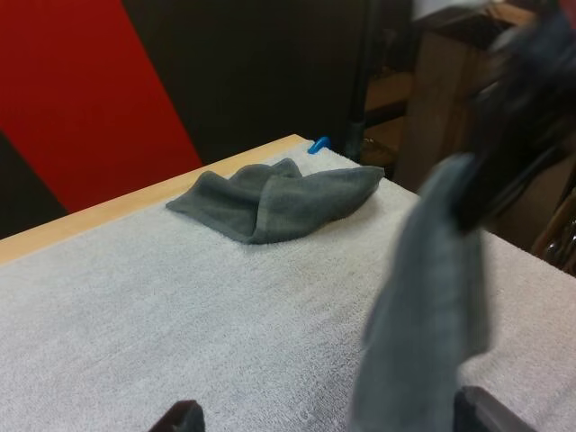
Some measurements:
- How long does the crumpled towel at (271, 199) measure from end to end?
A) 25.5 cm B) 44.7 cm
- A
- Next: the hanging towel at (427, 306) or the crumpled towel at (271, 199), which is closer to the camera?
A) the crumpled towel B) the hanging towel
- B
